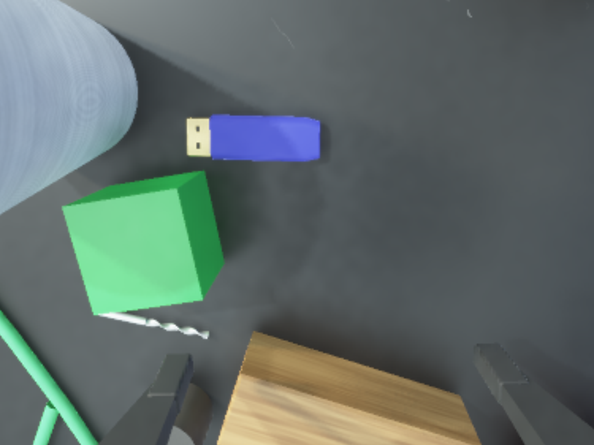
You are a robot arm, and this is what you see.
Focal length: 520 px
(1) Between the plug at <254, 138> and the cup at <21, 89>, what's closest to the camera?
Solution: The cup.
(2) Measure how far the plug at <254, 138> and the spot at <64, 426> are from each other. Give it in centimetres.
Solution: Around 16.4 cm.
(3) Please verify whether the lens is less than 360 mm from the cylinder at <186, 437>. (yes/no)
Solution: Yes.
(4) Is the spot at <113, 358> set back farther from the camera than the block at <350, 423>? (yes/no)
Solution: Yes.
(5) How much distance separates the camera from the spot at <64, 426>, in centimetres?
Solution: Around 24.3 cm.
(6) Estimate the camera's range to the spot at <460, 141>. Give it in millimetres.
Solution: Around 201 mm.
